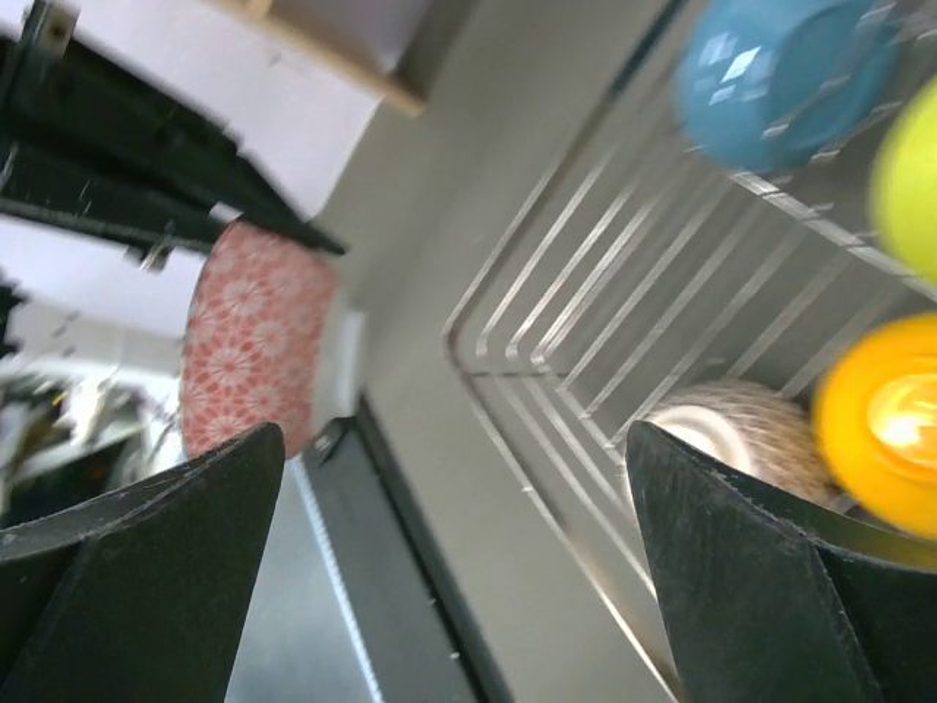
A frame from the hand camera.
Question: Robot self-check: advance 100 mm in gripper direction; still short of the glossy blue bowl at pixel (759, 54)? (yes/no)
Answer: Yes

Question: In a straight line, how far is the round orange bowl at pixel (876, 399) from the fingertips?
Answer: Approximately 215 mm

Question: I need to center on the glossy blue bowl at pixel (759, 54). Shift left or right?
Answer: Right

